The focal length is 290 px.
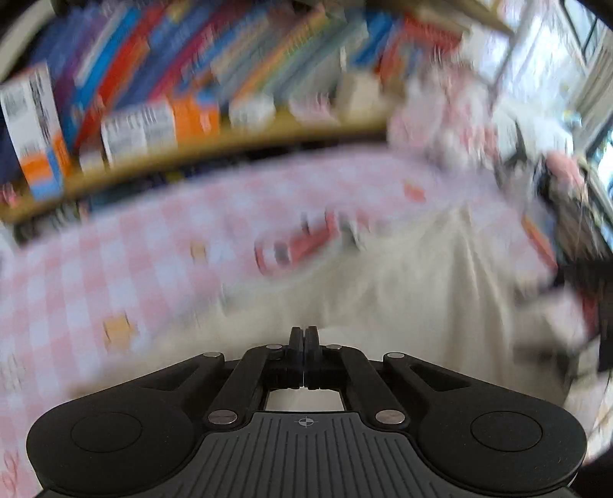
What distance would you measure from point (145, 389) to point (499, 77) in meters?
0.777

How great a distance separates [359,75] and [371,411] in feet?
1.524

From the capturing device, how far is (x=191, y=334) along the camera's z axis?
0.696 ft

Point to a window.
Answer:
(575, 22)

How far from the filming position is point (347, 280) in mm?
263

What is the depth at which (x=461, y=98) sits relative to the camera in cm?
36.8

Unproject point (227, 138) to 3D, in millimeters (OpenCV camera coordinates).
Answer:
(-98, -153, 316)

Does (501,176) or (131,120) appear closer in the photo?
(131,120)

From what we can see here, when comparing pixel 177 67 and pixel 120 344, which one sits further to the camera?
pixel 177 67

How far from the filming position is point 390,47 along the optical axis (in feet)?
1.164

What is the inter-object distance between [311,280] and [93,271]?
0.740 feet

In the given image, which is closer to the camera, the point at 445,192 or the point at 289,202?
the point at 289,202

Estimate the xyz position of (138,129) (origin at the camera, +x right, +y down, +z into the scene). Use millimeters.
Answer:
(-198, -157, 264)

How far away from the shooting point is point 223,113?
1.030ft

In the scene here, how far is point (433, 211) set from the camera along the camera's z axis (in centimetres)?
35.0

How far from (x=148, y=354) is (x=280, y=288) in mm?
127

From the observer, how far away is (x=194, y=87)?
0.285 metres

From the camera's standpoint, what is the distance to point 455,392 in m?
0.065
